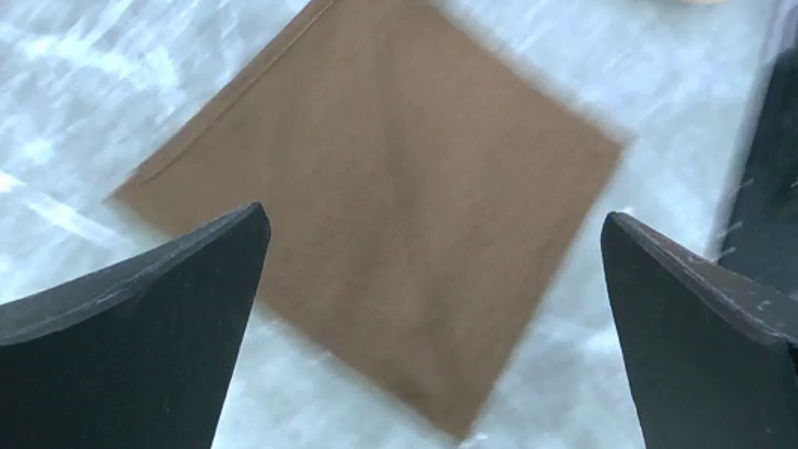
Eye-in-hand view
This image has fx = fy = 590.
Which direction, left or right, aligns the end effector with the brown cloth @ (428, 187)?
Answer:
Left
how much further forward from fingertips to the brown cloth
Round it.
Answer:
0.15m
